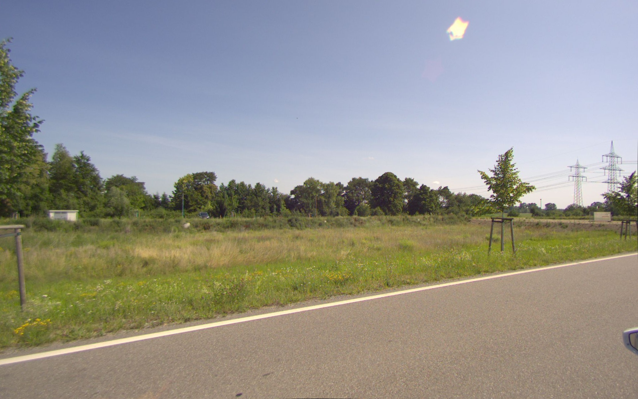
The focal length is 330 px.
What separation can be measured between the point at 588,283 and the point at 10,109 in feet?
34.9

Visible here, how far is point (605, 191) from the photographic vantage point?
19.5 meters

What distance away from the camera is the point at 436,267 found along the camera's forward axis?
25.1 ft

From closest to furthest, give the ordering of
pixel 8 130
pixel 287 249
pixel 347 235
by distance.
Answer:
1. pixel 8 130
2. pixel 287 249
3. pixel 347 235

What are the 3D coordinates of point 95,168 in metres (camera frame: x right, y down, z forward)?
(-48.02, -6.88, 69.65)

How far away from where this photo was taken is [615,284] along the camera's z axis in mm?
6207

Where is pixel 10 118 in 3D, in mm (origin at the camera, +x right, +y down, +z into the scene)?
(-5079, -1308, 5336)

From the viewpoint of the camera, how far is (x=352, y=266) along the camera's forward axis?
1928 centimetres

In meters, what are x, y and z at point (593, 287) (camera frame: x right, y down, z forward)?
(4.92, 1.49, 5.93)

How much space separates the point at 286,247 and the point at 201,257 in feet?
22.1

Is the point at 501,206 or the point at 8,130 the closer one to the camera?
the point at 8,130

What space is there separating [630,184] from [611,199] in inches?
49.5

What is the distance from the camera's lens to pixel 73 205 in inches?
2396

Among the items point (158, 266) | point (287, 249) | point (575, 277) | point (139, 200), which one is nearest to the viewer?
point (575, 277)

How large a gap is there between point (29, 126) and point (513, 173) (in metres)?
13.5

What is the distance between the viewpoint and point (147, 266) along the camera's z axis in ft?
61.7

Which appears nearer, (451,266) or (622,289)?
(622,289)

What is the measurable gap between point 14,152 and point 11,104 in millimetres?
750

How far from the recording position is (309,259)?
897 inches

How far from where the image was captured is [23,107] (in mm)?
5433

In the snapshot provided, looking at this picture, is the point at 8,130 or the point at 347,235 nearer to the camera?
the point at 8,130

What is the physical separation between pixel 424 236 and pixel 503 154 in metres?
24.2

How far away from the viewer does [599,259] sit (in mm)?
8995
